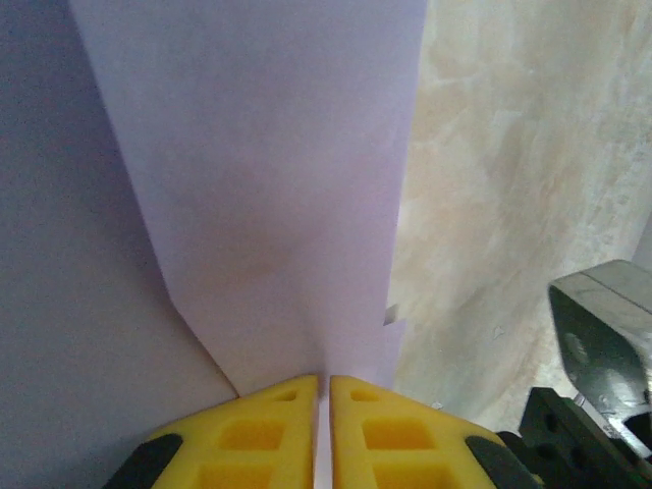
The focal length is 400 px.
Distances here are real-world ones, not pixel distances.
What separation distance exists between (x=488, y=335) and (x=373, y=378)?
8.7 cm

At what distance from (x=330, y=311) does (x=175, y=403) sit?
0.037 metres

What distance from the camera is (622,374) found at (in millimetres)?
102

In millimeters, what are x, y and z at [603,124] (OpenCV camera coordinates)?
(147, -64, 205)

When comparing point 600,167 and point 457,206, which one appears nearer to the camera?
point 457,206

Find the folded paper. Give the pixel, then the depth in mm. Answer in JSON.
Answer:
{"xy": [274, 174], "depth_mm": 68}

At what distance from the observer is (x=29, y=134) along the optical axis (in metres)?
0.043

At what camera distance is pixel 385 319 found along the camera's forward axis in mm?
109

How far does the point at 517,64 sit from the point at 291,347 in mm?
104

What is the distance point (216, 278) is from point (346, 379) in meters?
0.038

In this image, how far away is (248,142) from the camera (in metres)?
0.062

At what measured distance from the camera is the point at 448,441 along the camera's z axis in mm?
62

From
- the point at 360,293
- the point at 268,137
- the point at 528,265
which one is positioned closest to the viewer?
the point at 268,137

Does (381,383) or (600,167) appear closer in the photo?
(381,383)

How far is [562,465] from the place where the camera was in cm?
13.4

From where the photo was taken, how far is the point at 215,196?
2.41 inches

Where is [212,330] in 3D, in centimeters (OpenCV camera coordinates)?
(-1.8, 1.4, 6.9)

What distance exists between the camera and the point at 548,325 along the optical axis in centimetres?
26.0
